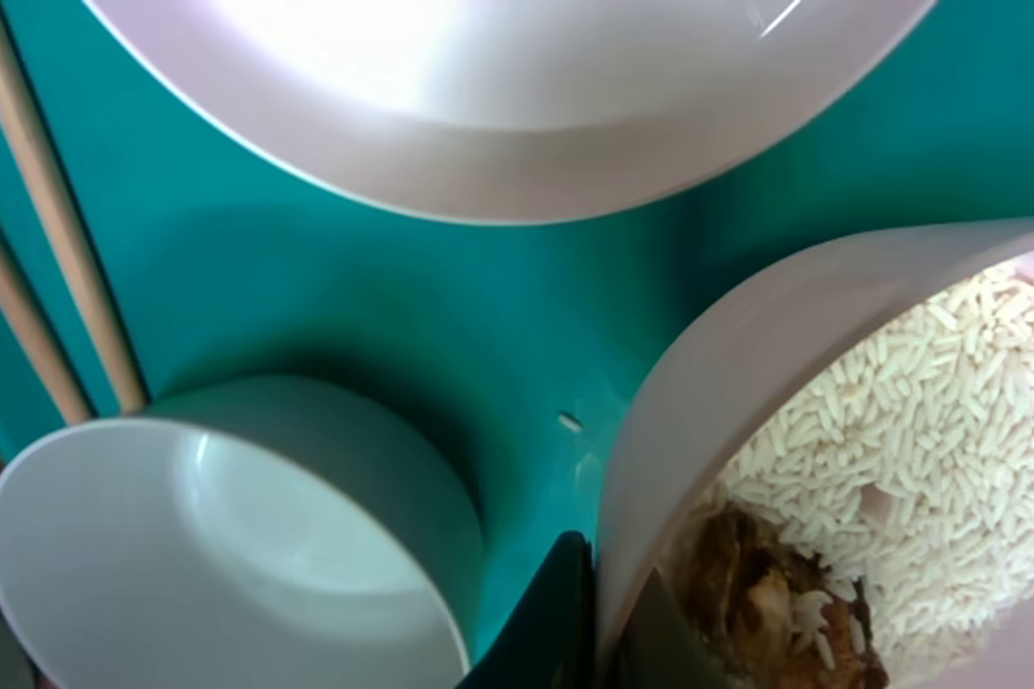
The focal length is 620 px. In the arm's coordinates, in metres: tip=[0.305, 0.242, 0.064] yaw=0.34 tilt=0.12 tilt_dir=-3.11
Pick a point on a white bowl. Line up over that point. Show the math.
White bowl: pixel (479, 111)
Where the gripper would land: (627, 379)
Offset right in the image ~ -0.033 m
Offset up in the image ~ 0.063 m
Image right, in the arm's axes = (cos(yaw), sin(yaw)) = (cos(0.34), sin(0.34)) = (0.943, 0.333)
Image up, in the arm's axes = (-sin(yaw), cos(yaw)) = (-0.333, 0.943)
Move = offset right * image right + offset up * image up = -0.033 * (0.943, 0.333) + 0.063 * (-0.333, 0.943) = (-0.052, 0.048) m
New position = tip + move = (0.305, 0.242) + (-0.052, 0.048) = (0.253, 0.290) m
Length of the move = sqrt((-0.052)**2 + 0.048**2) = 0.071 m
Already lined up (within 0.02 m)? 0.071 >= 0.02, so no
